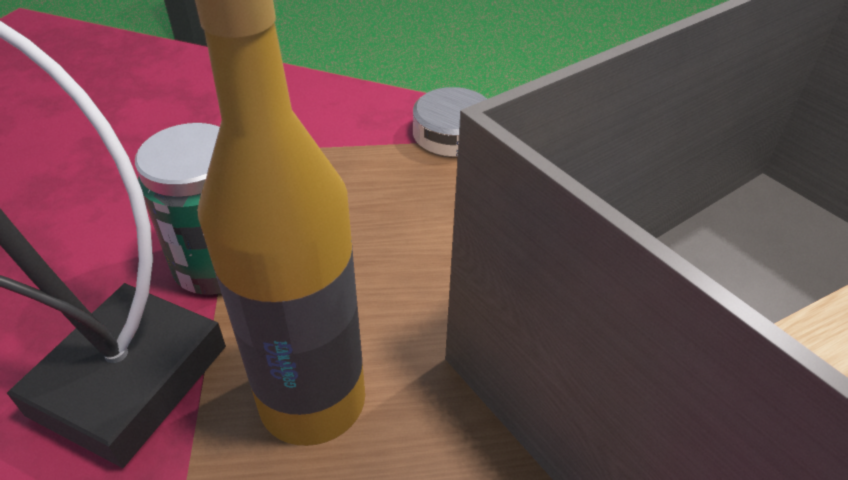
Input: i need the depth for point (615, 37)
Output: 250.0 cm
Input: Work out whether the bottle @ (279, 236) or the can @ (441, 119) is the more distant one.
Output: the can
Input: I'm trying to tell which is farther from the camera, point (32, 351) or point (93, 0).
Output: point (93, 0)
